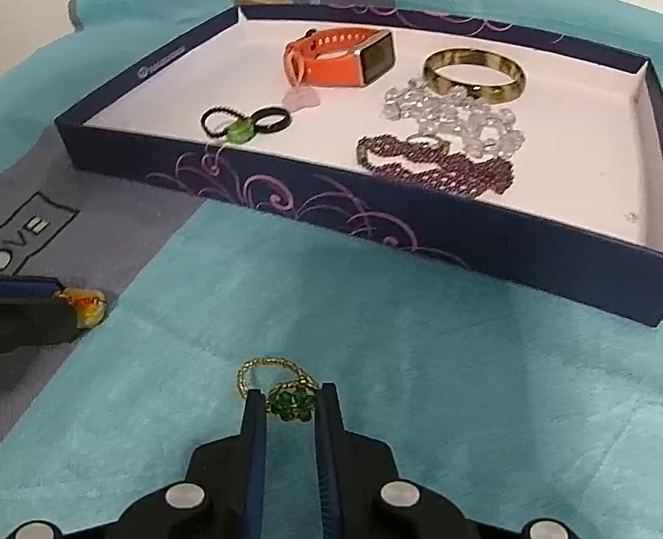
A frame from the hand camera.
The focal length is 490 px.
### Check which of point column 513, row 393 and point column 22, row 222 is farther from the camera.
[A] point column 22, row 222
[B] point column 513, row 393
A

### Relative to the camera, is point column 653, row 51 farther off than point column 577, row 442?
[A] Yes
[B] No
A

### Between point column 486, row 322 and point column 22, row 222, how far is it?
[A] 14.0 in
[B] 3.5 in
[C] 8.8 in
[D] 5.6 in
C

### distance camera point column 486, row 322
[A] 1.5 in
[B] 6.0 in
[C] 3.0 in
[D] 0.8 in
B

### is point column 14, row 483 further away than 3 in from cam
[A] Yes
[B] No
A

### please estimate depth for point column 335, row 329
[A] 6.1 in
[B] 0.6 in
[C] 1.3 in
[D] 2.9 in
A

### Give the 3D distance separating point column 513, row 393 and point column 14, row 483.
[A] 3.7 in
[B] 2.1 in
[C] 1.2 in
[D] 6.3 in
D

